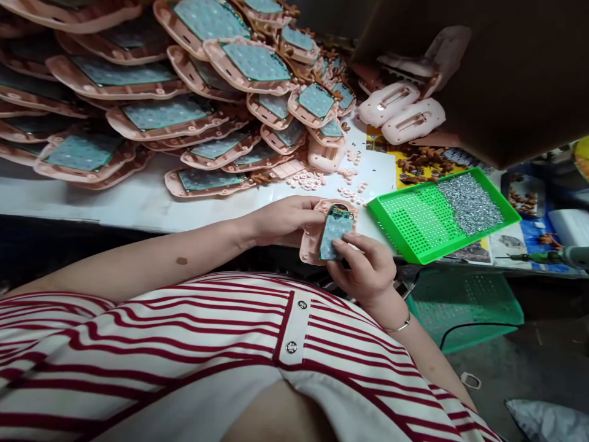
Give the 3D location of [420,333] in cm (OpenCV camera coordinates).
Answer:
(16.8, 19.7, 25.3)

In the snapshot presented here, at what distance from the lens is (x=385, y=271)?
0.213 meters

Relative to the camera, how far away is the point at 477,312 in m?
0.624

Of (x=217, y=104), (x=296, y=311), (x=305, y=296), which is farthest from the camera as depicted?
(x=217, y=104)

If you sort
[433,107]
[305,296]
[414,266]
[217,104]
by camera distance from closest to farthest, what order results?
[305,296] < [217,104] < [433,107] < [414,266]

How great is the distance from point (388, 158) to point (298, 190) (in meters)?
0.203

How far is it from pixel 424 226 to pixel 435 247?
0.158 ft

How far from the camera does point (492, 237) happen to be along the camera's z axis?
0.350 meters

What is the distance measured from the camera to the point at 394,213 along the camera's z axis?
317mm

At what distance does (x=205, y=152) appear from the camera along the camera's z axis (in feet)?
0.835

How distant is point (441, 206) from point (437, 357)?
293 mm

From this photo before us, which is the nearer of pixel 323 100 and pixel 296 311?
pixel 296 311

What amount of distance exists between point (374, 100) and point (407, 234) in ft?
1.052

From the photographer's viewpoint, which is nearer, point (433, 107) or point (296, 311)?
point (296, 311)

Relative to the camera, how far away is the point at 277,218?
0.708 feet

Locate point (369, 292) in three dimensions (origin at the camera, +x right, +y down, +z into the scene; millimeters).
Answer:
(85, 108, 220)

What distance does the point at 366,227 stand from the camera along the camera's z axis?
12.67 inches

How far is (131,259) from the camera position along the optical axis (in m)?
0.204

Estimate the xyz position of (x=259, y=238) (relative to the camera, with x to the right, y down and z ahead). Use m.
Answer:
(-0.040, 0.027, 0.230)

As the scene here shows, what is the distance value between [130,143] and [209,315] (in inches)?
11.62

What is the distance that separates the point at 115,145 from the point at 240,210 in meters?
0.178

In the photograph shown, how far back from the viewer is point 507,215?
0.338m

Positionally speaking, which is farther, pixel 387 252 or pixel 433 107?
pixel 433 107
